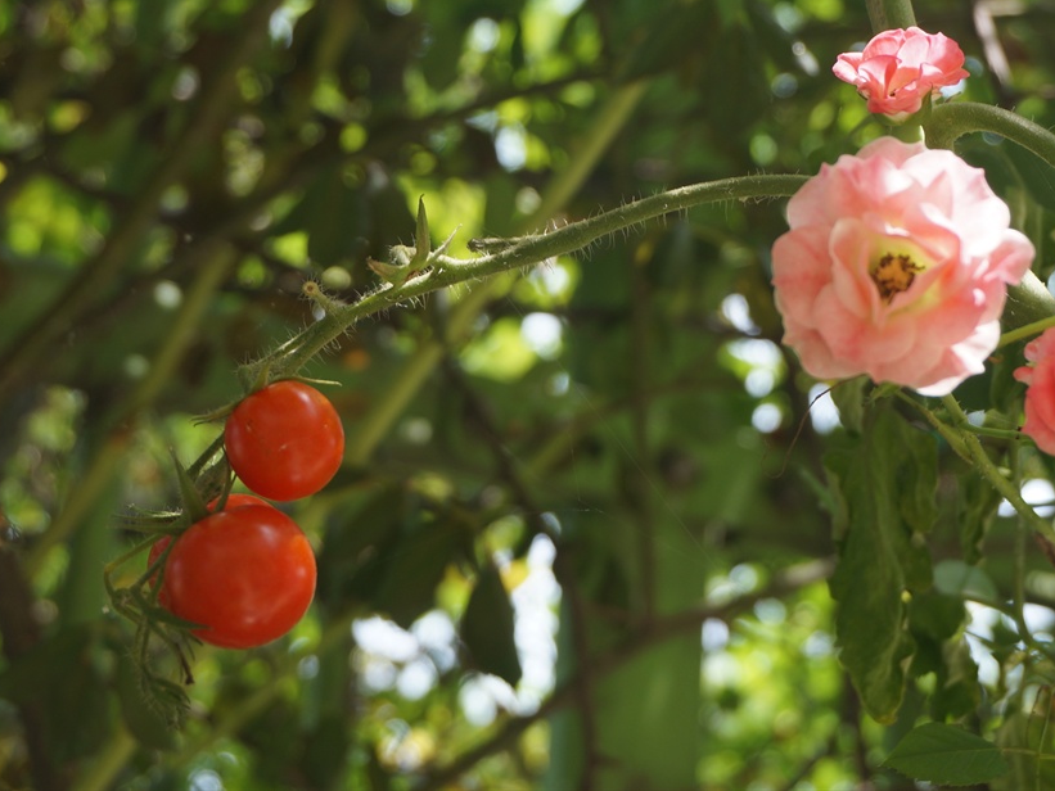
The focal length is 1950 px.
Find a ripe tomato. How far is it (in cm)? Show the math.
Pixel: (240, 575)
Endpoints: (161, 604), (312, 550)
Size in the image = sqrt((312 - 161)^2 + (604 - 550)^2) = 160 px
True size ≈ 2.9 cm
Distance from the camera = focal length * true size / size in the image = 1950 * 2.9 / 160 = 35.3 cm
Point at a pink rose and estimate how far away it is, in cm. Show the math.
Pixel: (896, 267)
Endpoints: (811, 373), (975, 168)
Size in the image = sqrt((975 - 811)^2 + (373 - 168)^2) = 263 px
True size ≈ 4.0 cm
Distance from the camera = focal length * true size / size in the image = 1950 * 4.0 / 263 = 29.7 cm
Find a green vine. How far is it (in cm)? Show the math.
Pixel: (508, 257)
Endpoints: (257, 366), (805, 179)
Size in the image = sqrt((805 - 257)^2 + (366 - 179)^2) = 579 px
True size ≈ 9.8 cm
Distance from the camera = focal length * true size / size in the image = 1950 * 9.8 / 579 = 33.0 cm
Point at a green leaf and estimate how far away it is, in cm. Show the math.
Pixel: (882, 551)
Endpoints: (871, 715), (888, 407)
Size in the image = sqrt((888 - 871)^2 + (715 - 407)^2) = 308 px
True size ≈ 5.9 cm
Distance from the camera = focal length * true size / size in the image = 1950 * 5.9 / 308 = 37.4 cm
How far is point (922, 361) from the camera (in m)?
0.292
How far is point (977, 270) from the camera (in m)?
0.293
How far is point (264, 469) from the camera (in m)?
0.349
